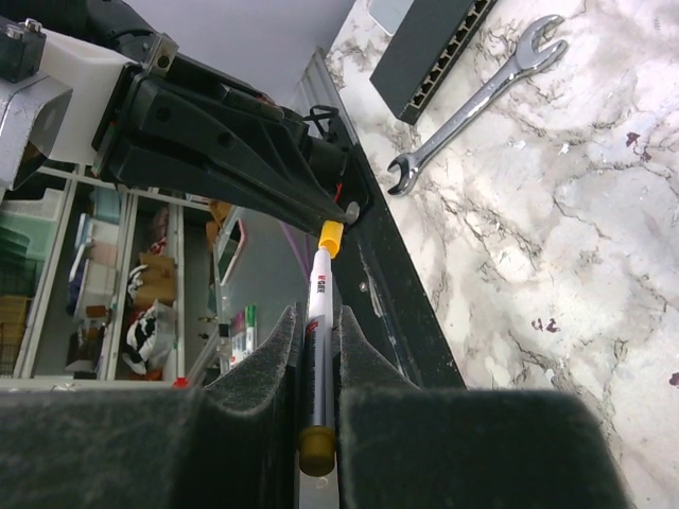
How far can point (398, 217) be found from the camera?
465 millimetres

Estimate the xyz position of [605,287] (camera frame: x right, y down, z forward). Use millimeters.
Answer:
(172, 20, 269)

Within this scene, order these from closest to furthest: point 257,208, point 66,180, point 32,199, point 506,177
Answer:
point 257,208 < point 506,177 < point 32,199 < point 66,180

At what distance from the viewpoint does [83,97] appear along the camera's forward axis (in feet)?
0.623

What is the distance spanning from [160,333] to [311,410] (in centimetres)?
211.5

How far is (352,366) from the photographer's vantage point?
0.295 ft

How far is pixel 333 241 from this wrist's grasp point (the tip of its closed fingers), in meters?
0.083

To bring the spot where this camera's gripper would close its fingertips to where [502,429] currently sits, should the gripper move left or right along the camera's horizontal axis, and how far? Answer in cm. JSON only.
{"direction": "right", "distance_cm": 1.9}

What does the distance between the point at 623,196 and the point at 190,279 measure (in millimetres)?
2412

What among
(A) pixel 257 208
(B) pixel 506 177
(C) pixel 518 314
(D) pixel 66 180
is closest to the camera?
(A) pixel 257 208

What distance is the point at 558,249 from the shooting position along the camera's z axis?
0.984 ft

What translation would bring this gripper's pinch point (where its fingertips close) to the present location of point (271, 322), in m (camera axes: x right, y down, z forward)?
(-0.114, 0.090, 0.550)

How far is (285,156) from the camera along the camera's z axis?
262 millimetres

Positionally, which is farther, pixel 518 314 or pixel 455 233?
pixel 455 233

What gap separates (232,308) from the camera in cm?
88.3

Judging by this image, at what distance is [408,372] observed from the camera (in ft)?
1.348

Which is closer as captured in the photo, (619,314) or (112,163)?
(112,163)

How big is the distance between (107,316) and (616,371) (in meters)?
2.159

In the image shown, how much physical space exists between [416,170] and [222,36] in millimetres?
460

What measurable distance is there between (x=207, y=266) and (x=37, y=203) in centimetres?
95.6

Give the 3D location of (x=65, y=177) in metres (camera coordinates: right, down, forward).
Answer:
(-1.623, -0.468, 2.405)

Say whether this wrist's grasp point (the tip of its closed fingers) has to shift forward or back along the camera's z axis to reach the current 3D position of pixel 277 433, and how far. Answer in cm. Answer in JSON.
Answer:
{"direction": "back", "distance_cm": 7.9}

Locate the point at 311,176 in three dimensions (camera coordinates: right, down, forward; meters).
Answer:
(-0.020, -0.051, 0.260)

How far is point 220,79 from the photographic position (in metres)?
0.231

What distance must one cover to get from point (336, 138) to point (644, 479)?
50.7 cm

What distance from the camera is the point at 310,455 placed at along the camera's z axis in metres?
0.086

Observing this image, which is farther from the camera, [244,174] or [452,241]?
[452,241]
